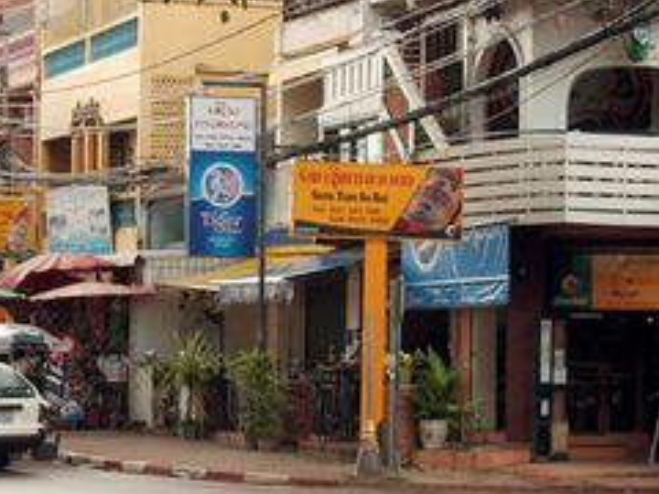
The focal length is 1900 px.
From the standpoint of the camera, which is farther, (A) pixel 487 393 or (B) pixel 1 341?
(B) pixel 1 341

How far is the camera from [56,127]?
47.4 m

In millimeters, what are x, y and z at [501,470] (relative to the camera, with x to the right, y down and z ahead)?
(2627, 3434, 29368)

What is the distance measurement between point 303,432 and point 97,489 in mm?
10361

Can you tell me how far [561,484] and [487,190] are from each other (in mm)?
4653

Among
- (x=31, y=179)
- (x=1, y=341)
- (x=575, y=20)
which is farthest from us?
(x=31, y=179)

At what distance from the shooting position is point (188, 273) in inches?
1574

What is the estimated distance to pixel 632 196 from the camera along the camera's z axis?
28.7 m

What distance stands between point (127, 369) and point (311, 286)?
5891mm

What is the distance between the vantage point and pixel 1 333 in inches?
1476

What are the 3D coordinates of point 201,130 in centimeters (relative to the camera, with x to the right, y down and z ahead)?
(-217, -198, 3224)

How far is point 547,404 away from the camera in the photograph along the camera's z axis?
30366 millimetres

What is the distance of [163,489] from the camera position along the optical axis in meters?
25.3

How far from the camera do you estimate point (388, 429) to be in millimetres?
28989

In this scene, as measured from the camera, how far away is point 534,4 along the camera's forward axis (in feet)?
100.0

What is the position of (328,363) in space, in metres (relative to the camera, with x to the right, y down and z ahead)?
(-0.03, 2.12, 34.59)

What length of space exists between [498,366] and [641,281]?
2.72 meters

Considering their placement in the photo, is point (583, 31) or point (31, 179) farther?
point (31, 179)

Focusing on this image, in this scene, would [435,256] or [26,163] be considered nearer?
[435,256]

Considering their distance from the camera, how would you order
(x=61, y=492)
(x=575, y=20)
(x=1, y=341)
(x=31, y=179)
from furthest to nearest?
(x=31, y=179) → (x=1, y=341) → (x=575, y=20) → (x=61, y=492)

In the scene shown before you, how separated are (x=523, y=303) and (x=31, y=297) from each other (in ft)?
47.9

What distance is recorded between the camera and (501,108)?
32.4 meters

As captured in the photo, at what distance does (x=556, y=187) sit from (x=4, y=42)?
2710 cm
